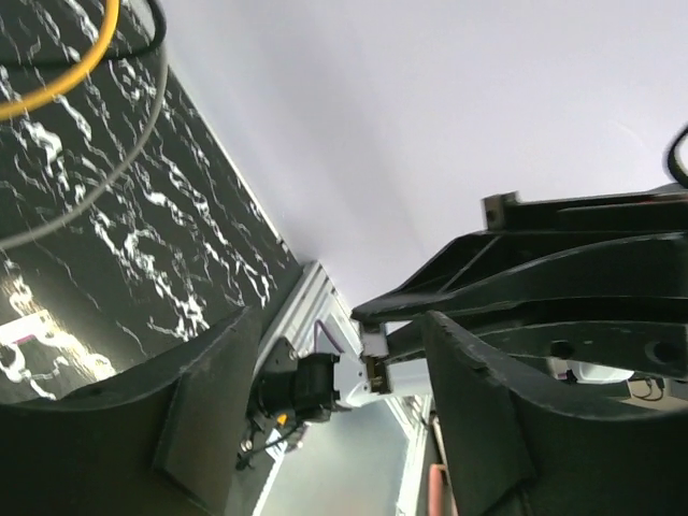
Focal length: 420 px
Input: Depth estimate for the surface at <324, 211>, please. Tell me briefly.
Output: The camera sees the surface at <324, 211> at a depth of 80 cm.
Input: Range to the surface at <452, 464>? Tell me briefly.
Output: The surface at <452, 464> sits 11 cm from the camera.
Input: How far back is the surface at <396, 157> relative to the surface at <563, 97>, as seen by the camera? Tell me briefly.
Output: The extra depth of the surface at <396, 157> over the surface at <563, 97> is 12 cm.
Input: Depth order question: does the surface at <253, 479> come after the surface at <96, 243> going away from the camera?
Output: Yes
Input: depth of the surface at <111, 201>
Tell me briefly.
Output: From the lens, the surface at <111, 201> is about 50 cm away.
